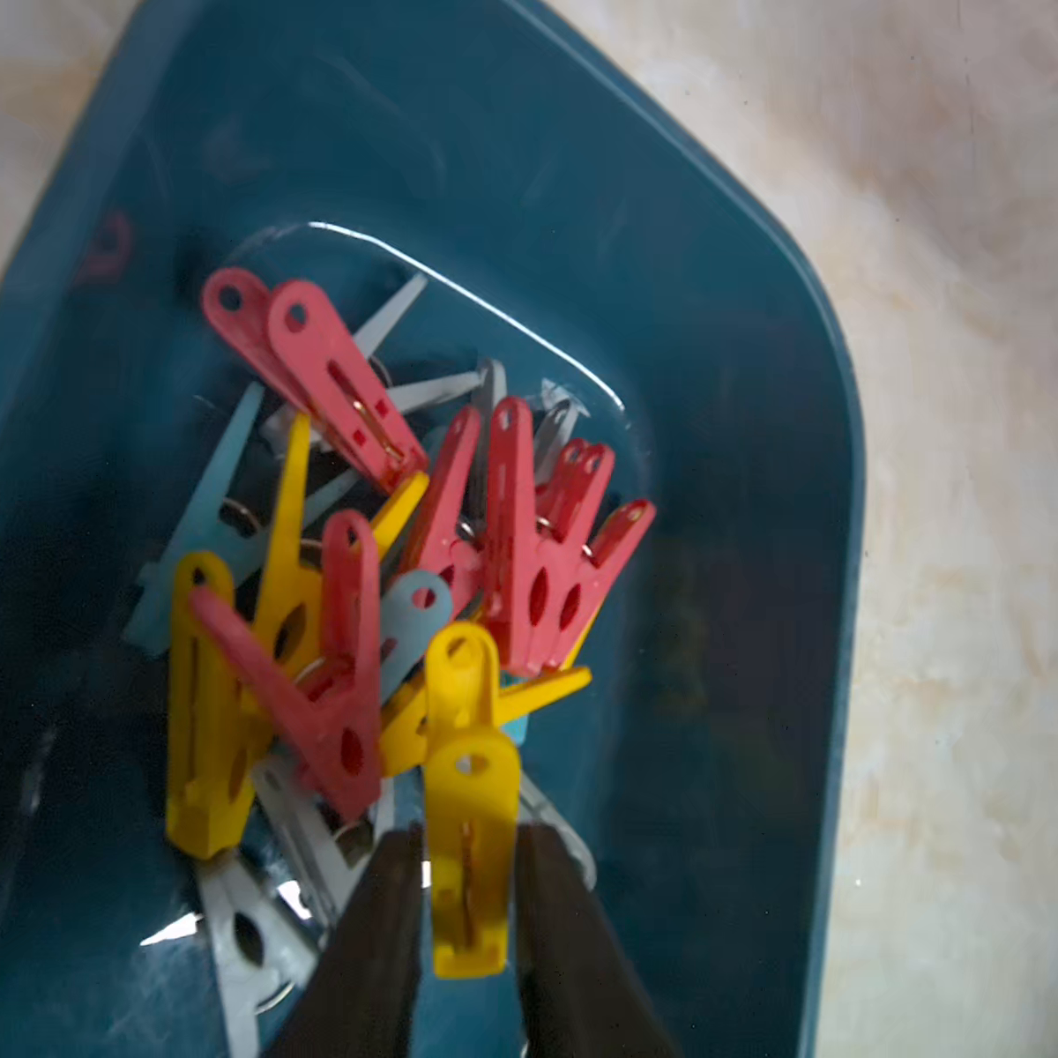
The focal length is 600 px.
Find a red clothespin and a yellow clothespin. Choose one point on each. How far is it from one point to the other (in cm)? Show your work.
Red clothespin: pixel (547, 575), depth ≈ 13.0 cm
Yellow clothespin: pixel (470, 773), depth ≈ 9.3 cm
Gap across the image ≈ 3.1 cm
Depth gap = 13.0 − 9.3 = 3.7 cm
Distance = √(gap across the image² + depth gap²) = √(3.1² + 3.7²) = 4.8 cm
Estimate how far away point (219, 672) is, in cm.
11.0
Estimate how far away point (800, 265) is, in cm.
13.6
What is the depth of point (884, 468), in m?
0.272
